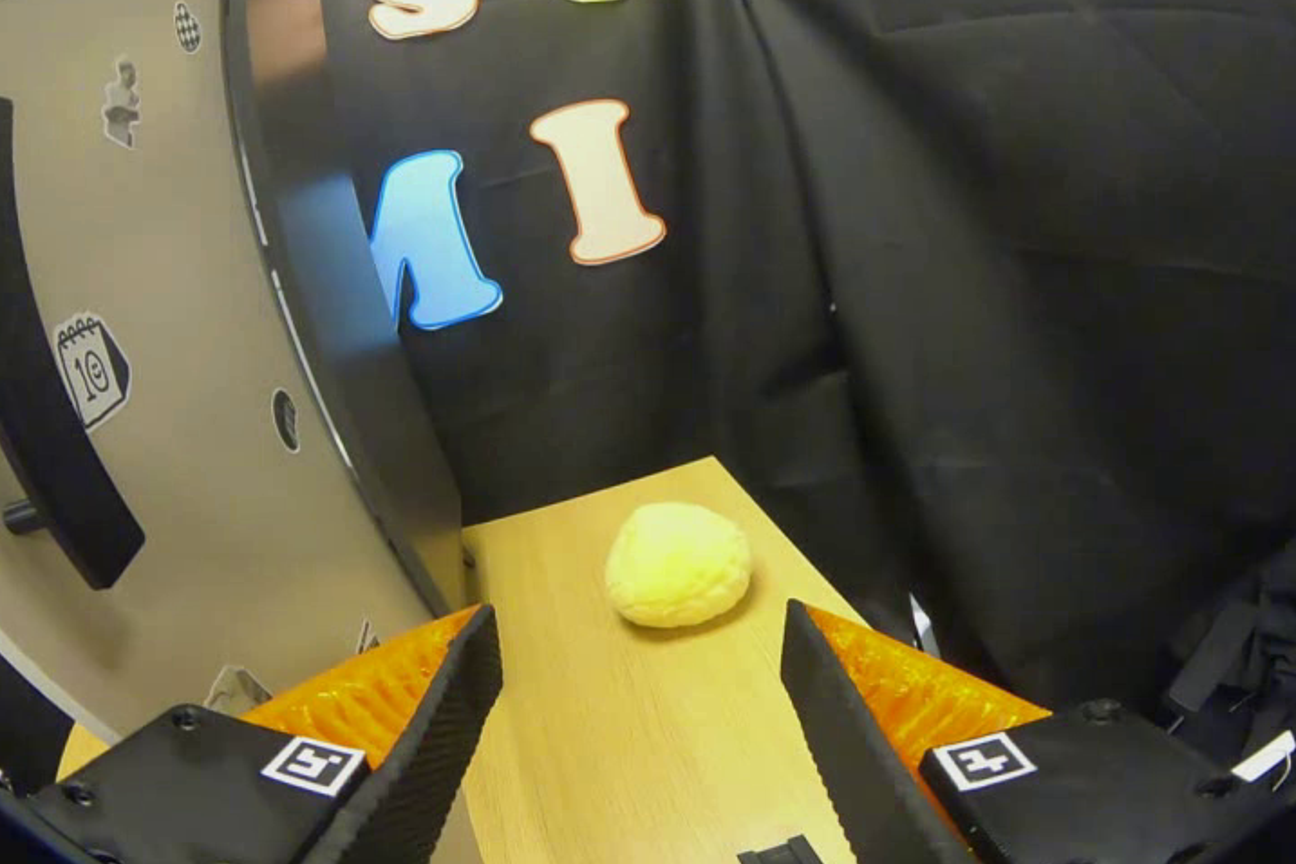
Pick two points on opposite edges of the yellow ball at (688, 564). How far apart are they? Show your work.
Actual size ~ 15.5 cm
Edge pixels: (606, 564), (751, 564)
Size in pixels = 751 - 606 = 145 px
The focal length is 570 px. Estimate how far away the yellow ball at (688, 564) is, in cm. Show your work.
Depth = focal length * actual size / size in pixels = 570 * 15.5 / 145 = 60.9 cm
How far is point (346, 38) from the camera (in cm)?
62.1
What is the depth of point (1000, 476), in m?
0.655
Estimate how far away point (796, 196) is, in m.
0.828
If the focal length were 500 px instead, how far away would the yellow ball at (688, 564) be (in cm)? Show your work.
Depth = focal length * actual size / size in pixels = 500 * 15.5 / 145 = 53.4 cm
